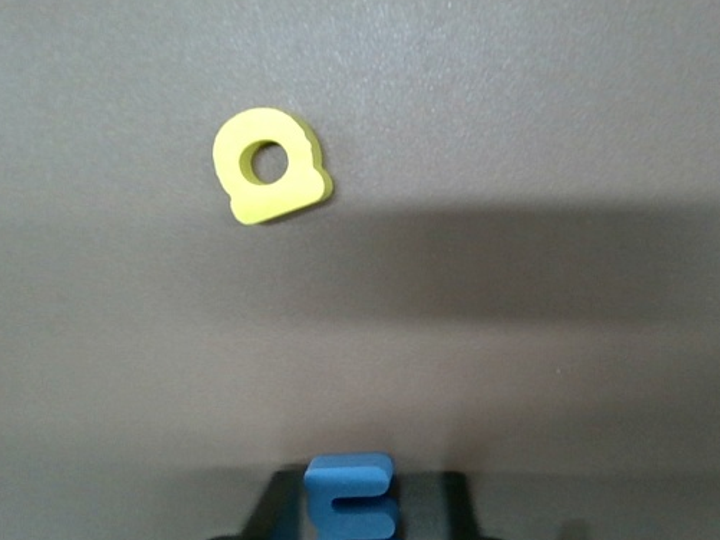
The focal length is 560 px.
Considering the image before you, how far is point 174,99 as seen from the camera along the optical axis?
0.456 feet

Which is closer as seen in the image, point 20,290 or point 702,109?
point 702,109

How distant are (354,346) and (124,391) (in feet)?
0.22

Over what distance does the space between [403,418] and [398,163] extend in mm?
66

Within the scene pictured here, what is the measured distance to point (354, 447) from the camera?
0.15 meters

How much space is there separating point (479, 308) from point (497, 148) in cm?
3.9

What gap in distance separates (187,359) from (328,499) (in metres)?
0.05

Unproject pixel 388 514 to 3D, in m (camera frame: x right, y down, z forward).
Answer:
(0.008, 0.066, 0.147)

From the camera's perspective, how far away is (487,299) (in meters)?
0.14

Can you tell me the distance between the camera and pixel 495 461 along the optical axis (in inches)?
5.69

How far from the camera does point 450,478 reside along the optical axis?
148 mm

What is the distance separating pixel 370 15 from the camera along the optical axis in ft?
0.42

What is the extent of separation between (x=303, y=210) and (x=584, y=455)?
0.10m

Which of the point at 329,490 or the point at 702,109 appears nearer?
the point at 702,109

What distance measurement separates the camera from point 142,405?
15.9 cm

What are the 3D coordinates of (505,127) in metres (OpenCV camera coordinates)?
(0.033, -0.033, 0.127)

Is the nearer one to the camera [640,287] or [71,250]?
[640,287]

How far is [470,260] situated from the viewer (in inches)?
5.31

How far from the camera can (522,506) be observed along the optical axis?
0.15m

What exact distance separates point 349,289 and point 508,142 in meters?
0.05

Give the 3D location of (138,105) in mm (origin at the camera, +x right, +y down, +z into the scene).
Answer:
(-54, -40, 141)
